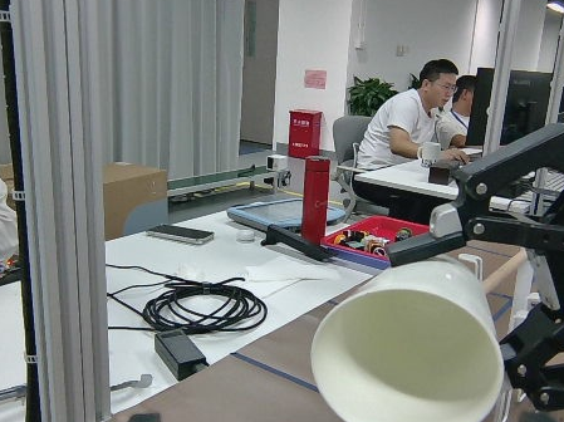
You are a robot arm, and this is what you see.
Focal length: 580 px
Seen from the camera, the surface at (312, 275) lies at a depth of 128 cm.
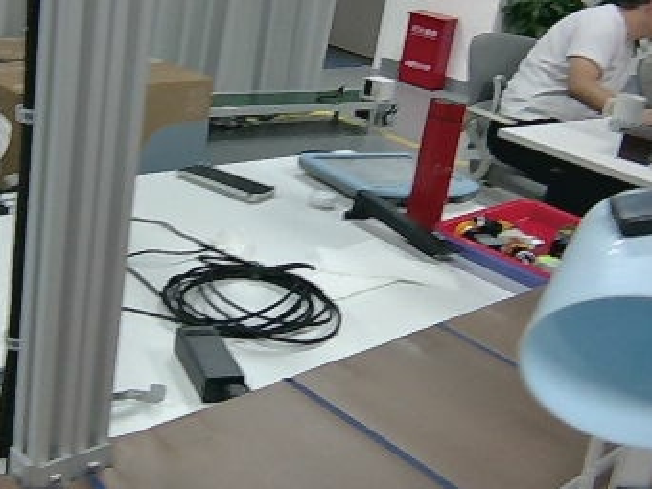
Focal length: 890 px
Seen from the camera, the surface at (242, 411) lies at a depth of 66 cm.
